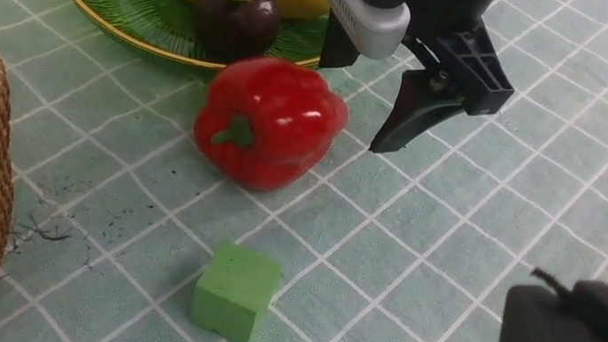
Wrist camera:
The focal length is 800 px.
The z-distance from the camera to the mangosteen @ (237, 13) is 20.9 inches.
Going straight from the mangosteen @ (237, 13) to point (67, 210) covers 6.7 inches.
Of point (68, 211) and point (4, 210), nearest the camera position is point (4, 210).
